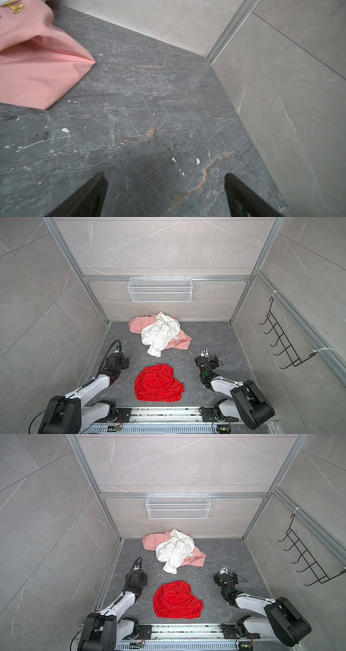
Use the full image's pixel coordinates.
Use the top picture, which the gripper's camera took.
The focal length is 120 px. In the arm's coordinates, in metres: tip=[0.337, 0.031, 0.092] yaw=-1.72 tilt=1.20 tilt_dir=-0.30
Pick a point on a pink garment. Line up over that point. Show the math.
Pink garment: pixel (37, 71)
Going straight down, the gripper lands at: (140, 193)
Gap right in the picture ≈ -0.167 m
Gap up in the picture ≈ 0.123 m
Picture right, in the arm's axes = (cos(yaw), sin(yaw)) = (cos(-1.72), sin(-1.72)) = (-0.149, -0.989)
Picture up, in the arm's axes = (-sin(yaw), cos(yaw)) = (0.989, -0.149)
Move = gap right · picture right + gap up · picture up = -0.167 · (-0.149, -0.989) + 0.123 · (0.989, -0.149) = (0.147, 0.147) m
Target = tip + move = (0.337, 0.031) + (0.147, 0.147) = (0.484, 0.178) m
Distance to move = √(0.147² + 0.147²) = 0.208 m
Lined up before moving (within 0.02 m)? 0.208 ≥ 0.02, so no
